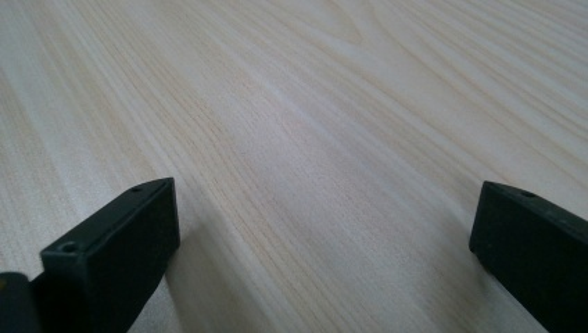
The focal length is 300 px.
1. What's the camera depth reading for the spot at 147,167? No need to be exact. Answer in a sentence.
The spot at 147,167 sits 111 mm from the camera.
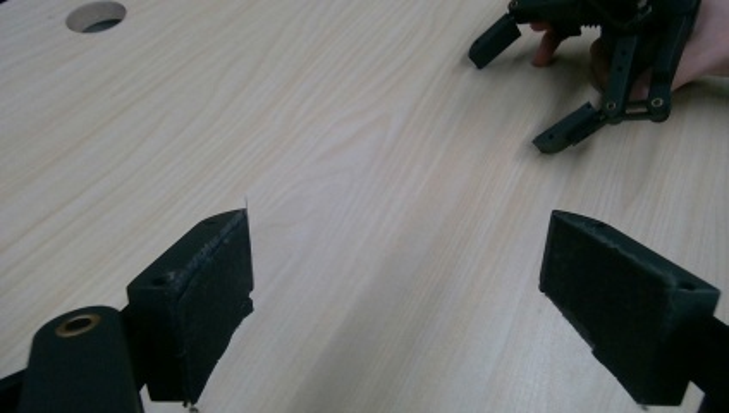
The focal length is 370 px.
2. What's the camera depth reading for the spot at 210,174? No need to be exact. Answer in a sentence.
The spot at 210,174 sits 245 mm from the camera.
